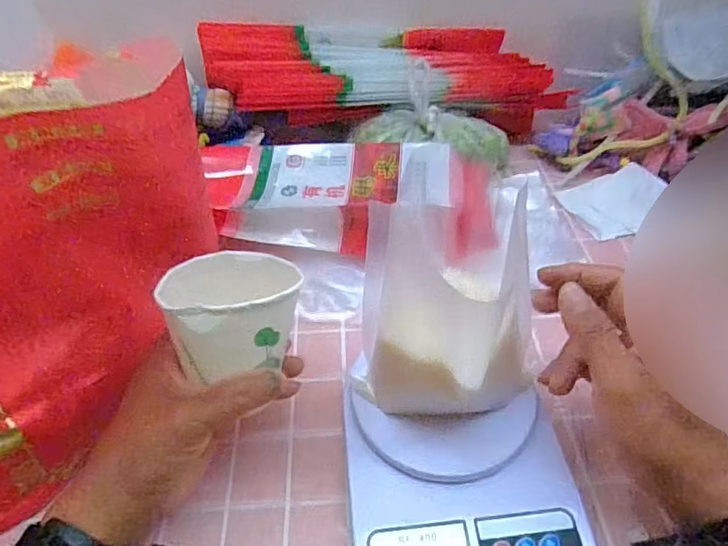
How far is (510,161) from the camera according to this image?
597mm

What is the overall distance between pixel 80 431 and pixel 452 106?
0.46m

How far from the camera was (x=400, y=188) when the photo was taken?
19.61 inches

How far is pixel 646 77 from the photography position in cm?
54.7

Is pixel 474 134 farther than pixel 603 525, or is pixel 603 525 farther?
pixel 474 134

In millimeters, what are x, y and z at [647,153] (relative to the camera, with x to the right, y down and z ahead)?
(299, -126, 550)

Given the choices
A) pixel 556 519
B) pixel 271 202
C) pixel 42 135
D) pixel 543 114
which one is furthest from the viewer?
pixel 543 114

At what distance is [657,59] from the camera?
54.1 cm

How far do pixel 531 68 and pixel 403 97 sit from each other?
0.463ft

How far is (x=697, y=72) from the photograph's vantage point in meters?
0.51

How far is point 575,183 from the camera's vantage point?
1.840 feet

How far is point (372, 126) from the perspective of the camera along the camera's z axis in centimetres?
56.8

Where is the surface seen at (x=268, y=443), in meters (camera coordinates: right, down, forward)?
(-0.068, 0.122, 0.371)

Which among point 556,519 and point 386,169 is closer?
point 556,519

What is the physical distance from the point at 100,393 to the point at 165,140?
182 millimetres

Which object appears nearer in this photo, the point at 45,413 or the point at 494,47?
the point at 45,413

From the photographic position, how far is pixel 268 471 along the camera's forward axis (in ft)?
1.17

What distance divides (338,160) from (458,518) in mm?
345

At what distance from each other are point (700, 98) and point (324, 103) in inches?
15.01

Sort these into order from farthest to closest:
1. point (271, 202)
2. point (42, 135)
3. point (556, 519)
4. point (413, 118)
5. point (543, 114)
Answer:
point (543, 114)
point (413, 118)
point (271, 202)
point (556, 519)
point (42, 135)

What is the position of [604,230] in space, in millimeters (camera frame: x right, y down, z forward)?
(236, -42, 512)

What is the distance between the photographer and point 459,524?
0.31 metres

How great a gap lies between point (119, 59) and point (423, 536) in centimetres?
30.4
